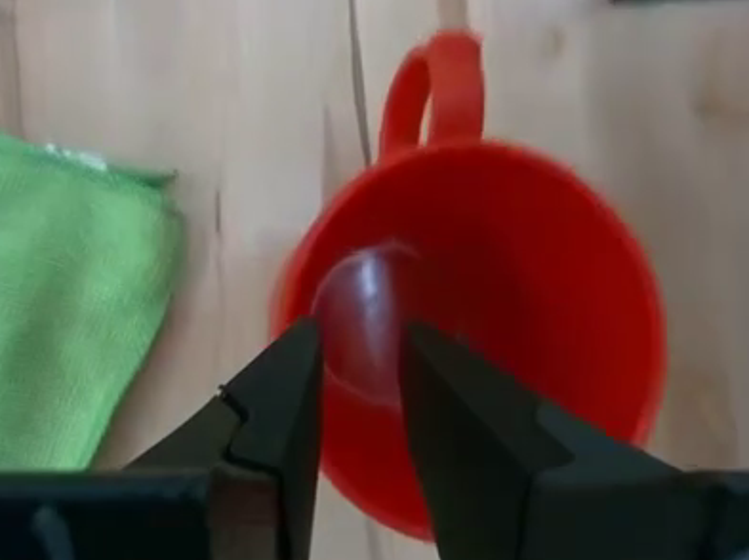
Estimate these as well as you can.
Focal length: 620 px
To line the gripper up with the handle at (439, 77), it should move 0.022 m to the right and 0.041 m up.
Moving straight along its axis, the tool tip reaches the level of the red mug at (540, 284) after 0.057 m.
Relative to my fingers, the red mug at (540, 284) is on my right.
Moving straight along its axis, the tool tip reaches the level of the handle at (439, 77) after 0.059 m.
